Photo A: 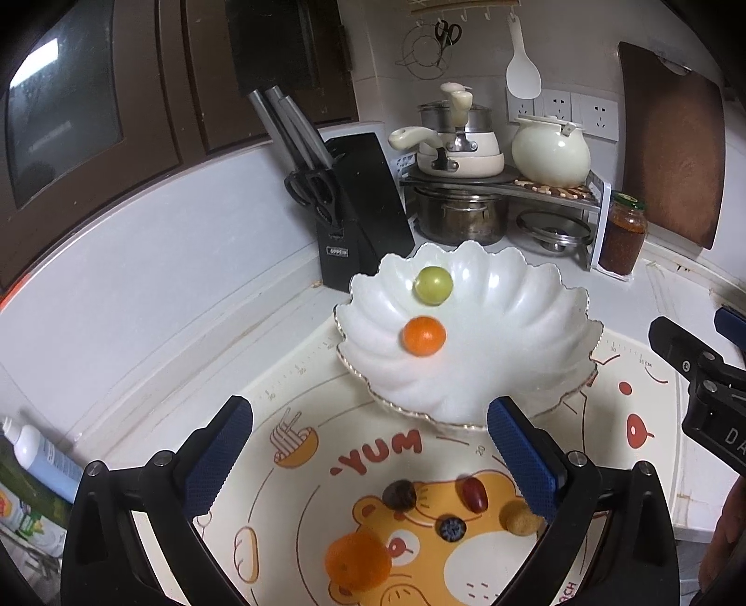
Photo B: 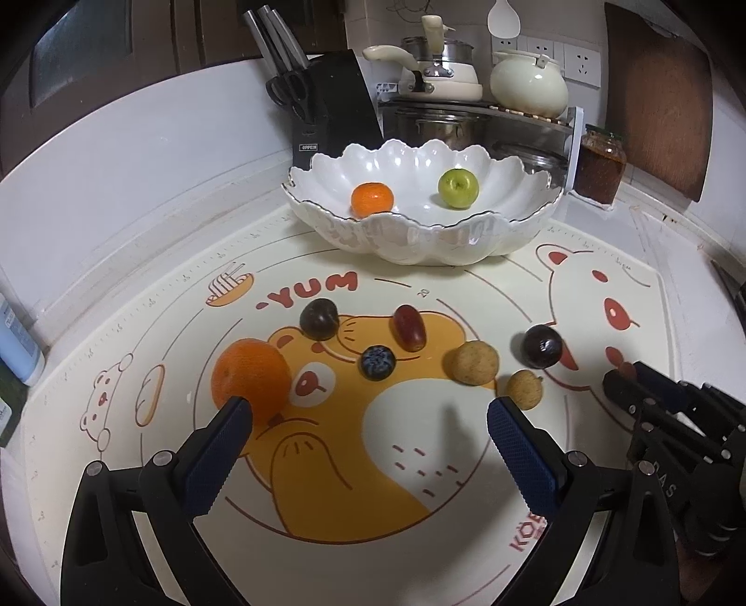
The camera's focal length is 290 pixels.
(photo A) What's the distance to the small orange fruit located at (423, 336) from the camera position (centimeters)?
About 29.7 cm.
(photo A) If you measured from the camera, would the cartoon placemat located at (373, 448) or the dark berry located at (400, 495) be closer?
the dark berry
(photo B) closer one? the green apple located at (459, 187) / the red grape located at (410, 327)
It looks like the red grape is nearer.
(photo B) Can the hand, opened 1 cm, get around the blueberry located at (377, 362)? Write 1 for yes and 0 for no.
0
